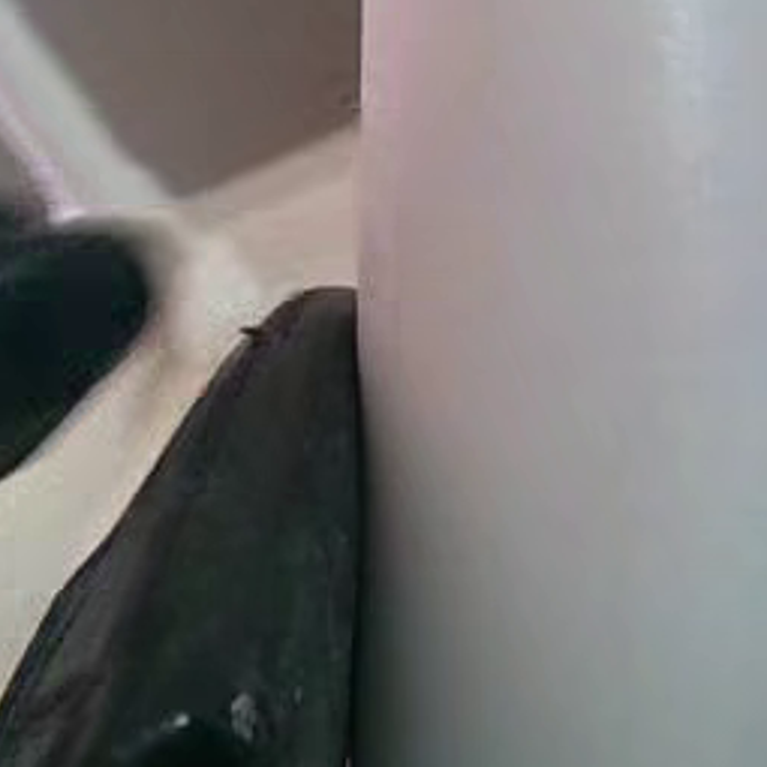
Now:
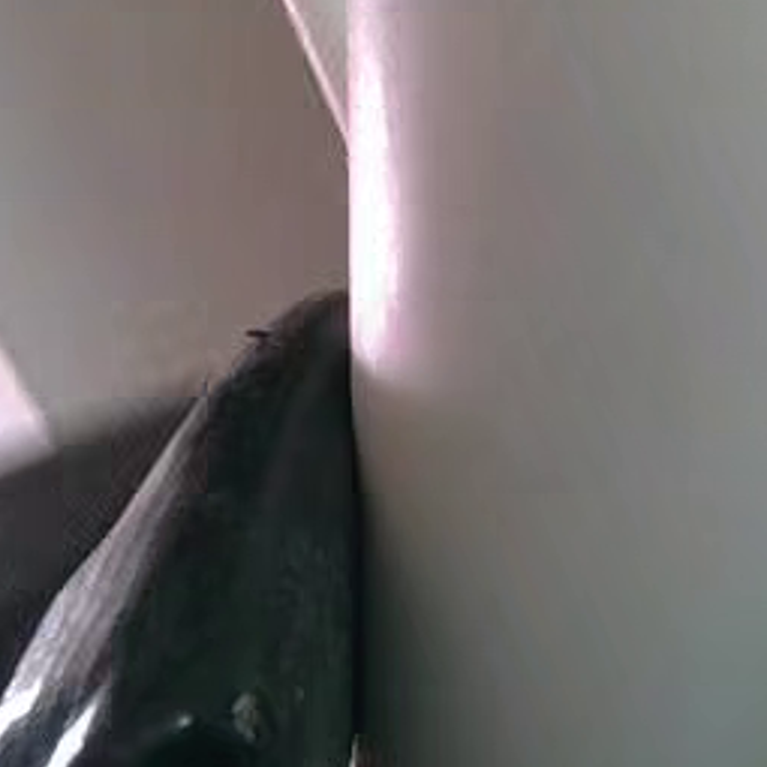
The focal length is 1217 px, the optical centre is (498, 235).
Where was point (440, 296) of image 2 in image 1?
moved
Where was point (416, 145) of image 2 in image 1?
moved
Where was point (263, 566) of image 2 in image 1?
on the gripper
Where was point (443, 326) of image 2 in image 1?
moved
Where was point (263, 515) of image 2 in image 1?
on the gripper
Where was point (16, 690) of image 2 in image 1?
on the gripper
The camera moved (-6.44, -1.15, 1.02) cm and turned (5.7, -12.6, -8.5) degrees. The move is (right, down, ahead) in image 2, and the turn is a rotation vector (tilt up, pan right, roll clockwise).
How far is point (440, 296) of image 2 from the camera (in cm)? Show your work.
In image 1: it moved, so can't triangulate
Depth ≈ 6.8 cm
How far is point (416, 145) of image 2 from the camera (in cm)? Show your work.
In image 1: it moved, so can't triangulate
Depth ≈ 6.9 cm
